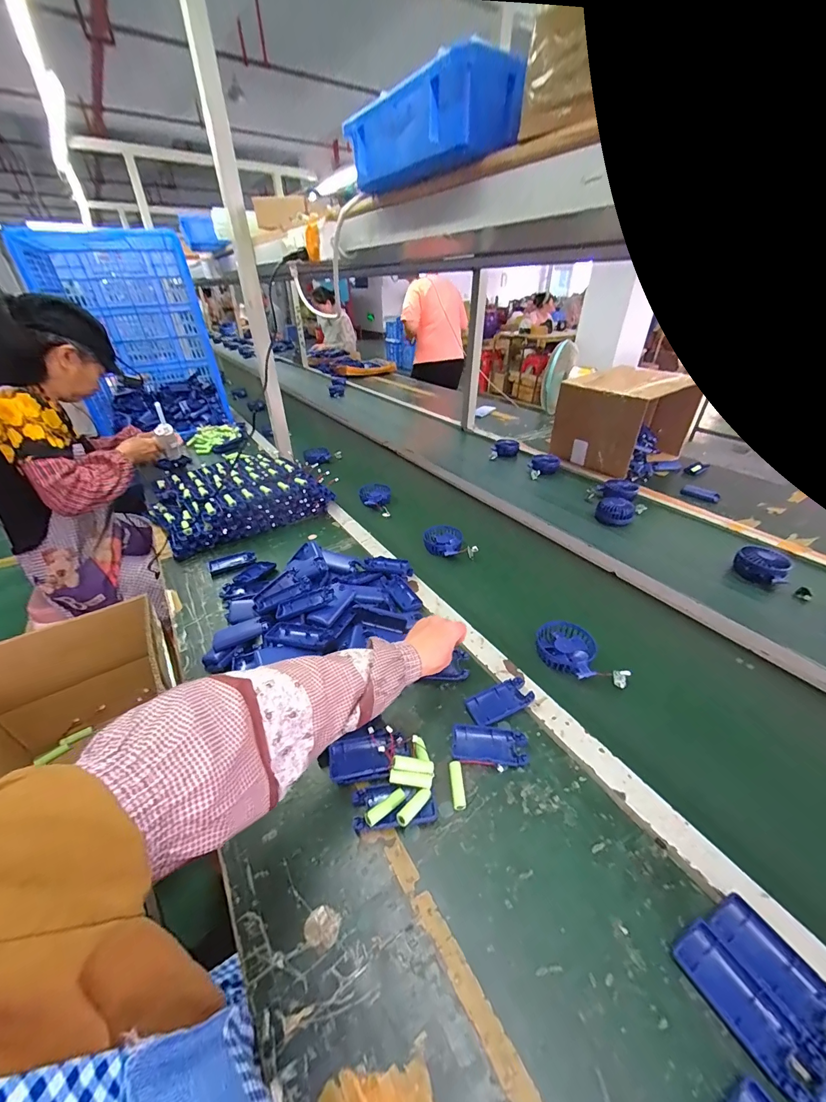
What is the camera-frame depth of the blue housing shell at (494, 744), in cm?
49.7
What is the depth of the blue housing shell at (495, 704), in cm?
54.6
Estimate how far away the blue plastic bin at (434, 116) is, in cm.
41.3
